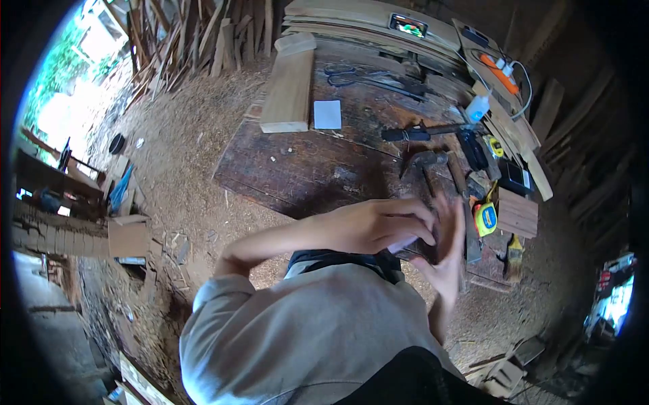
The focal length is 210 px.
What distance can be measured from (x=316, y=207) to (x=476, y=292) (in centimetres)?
151.4

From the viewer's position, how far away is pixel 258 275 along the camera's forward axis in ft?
3.999

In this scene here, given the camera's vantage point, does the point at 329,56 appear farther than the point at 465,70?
No

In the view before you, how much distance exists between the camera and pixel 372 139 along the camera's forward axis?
42.5 cm

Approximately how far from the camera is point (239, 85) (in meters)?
1.482

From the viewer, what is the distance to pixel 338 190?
0.403 meters

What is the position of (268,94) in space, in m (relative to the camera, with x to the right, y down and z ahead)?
(-0.135, -0.252, 0.408)

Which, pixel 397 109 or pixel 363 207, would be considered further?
pixel 397 109

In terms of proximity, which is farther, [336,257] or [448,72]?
[448,72]

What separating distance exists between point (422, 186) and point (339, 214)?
0.244 m

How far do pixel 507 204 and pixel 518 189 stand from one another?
9.5cm

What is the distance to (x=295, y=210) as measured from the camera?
399 millimetres

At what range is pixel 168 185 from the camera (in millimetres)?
1293

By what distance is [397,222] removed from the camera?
0.681 feet

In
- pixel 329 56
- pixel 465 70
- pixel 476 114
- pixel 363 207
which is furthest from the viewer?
pixel 465 70

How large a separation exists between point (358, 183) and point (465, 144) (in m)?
0.306

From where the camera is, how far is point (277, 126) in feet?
1.300

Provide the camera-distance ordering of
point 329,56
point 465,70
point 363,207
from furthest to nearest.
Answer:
point 465,70, point 329,56, point 363,207

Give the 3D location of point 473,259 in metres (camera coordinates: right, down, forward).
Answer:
(0.316, 0.117, 0.357)

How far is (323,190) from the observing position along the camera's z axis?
1.327ft

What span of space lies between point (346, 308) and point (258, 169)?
1.028 feet

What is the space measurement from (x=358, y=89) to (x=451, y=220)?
37.8cm

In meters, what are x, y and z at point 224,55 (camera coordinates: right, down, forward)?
(-0.999, -1.466, 1.422)
